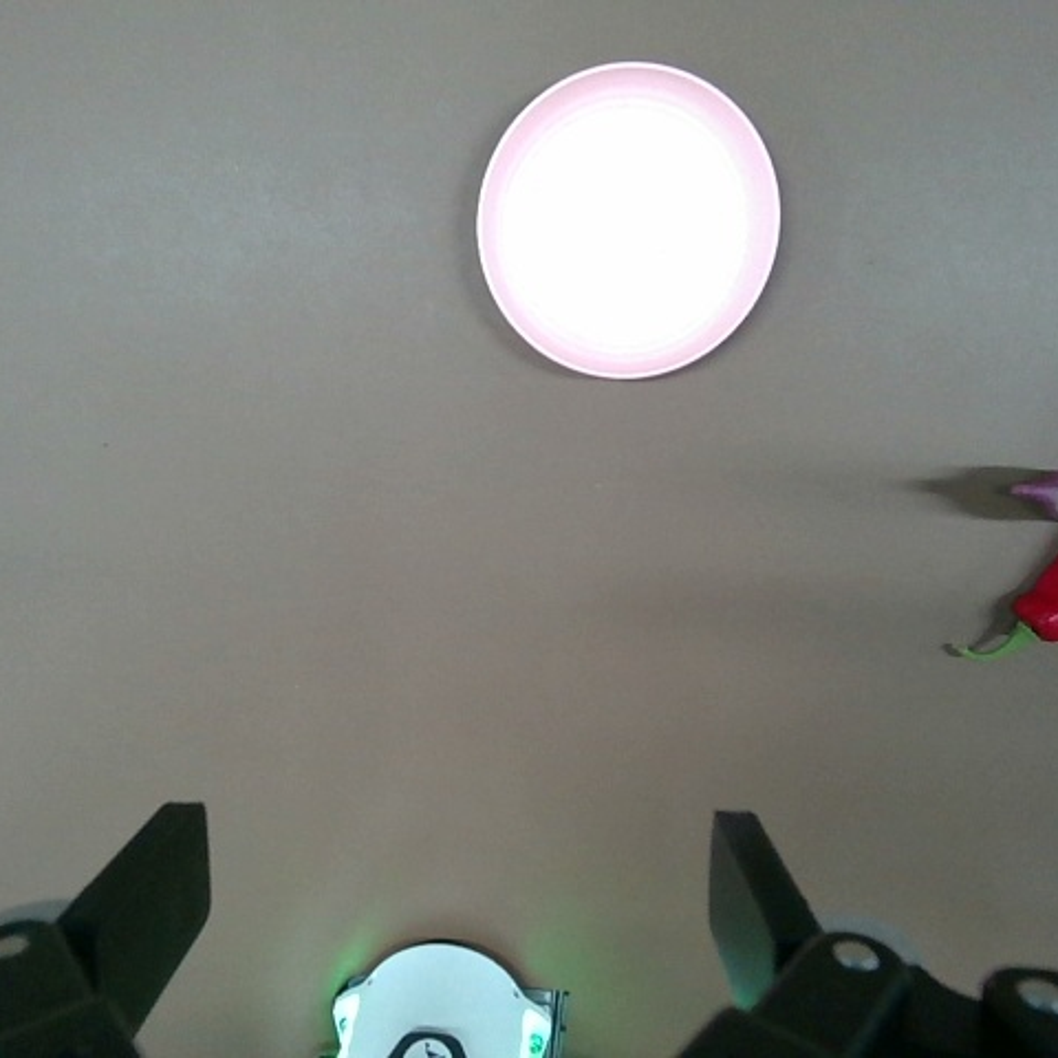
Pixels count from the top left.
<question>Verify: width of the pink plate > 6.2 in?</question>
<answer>Yes.</answer>
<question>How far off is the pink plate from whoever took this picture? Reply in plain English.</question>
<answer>I'd say 22.5 in.</answer>
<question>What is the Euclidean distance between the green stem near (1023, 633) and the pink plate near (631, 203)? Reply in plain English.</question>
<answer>Straight line: 16.8 in.</answer>
